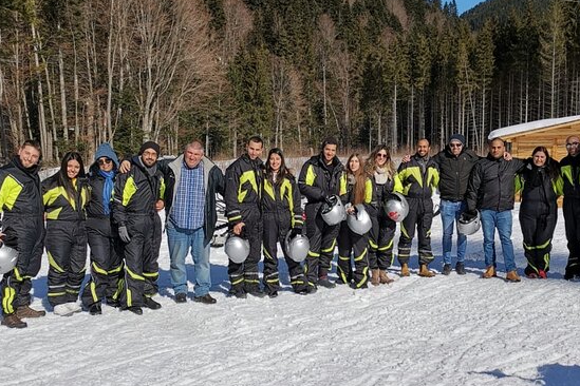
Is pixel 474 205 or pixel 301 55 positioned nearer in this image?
pixel 474 205

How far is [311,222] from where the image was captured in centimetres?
715

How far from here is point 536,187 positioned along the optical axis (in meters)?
7.16

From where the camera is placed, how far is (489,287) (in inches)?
272

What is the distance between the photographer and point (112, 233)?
248 inches

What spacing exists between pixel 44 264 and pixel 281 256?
4232 mm

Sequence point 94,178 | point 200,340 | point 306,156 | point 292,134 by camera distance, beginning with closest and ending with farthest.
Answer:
point 200,340 < point 94,178 < point 306,156 < point 292,134

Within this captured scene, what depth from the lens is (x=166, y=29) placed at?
30913 millimetres

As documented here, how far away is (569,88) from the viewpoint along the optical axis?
2043 inches

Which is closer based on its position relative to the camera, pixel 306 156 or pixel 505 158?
pixel 505 158

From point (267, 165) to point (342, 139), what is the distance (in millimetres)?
54451

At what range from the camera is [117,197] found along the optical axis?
613cm

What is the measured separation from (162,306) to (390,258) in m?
3.23

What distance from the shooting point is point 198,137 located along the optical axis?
3958 cm

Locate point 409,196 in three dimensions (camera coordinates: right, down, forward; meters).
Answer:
(1.80, 0.06, 7.66)

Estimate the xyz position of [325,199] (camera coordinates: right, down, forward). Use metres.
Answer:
(0.49, 0.09, 6.96)

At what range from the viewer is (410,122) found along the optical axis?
192 feet

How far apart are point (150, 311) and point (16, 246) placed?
1653mm

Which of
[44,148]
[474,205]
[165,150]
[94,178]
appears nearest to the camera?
[94,178]

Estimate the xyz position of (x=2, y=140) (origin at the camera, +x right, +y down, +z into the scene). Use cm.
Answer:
(-1610, -293, 2953)

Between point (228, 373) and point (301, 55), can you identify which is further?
point (301, 55)

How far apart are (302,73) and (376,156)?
51902 mm

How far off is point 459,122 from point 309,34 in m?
21.2
